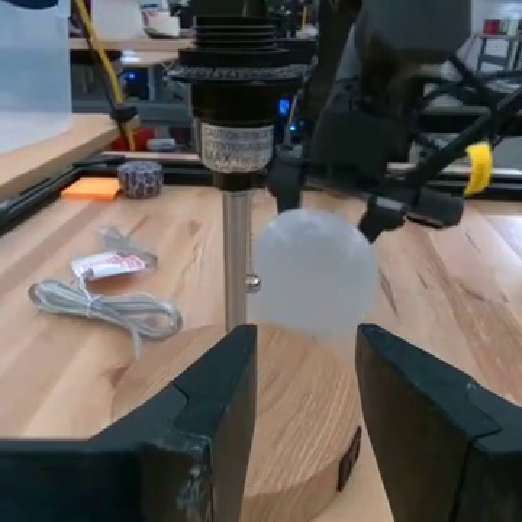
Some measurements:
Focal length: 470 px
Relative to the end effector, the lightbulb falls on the right.
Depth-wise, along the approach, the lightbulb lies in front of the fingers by 220 mm.
